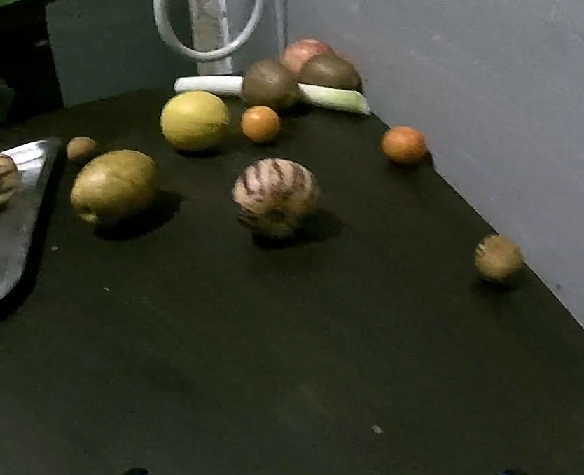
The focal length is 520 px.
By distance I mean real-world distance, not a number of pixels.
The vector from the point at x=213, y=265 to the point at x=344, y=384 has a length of 122 millimetres.
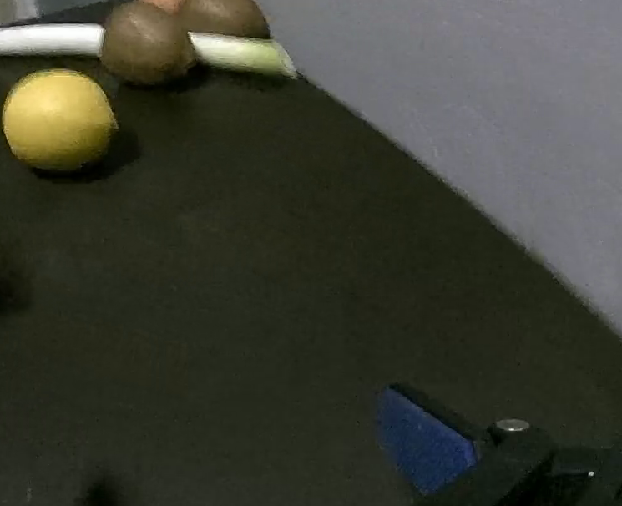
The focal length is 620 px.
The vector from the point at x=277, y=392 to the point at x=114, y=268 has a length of 98 millimetres.
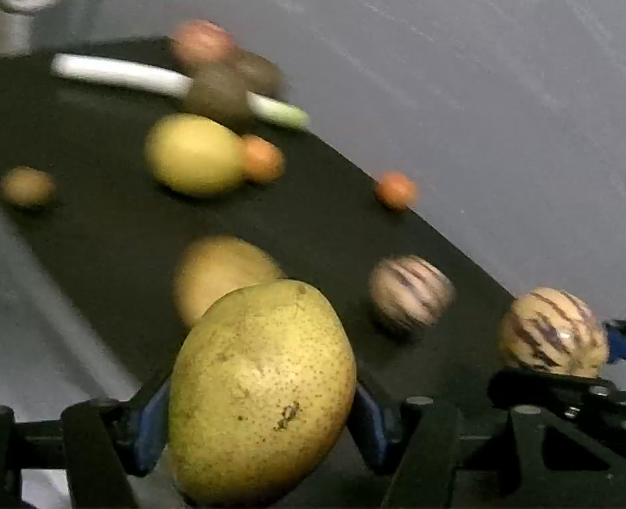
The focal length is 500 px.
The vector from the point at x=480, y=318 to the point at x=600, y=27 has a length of 243 millimetres.
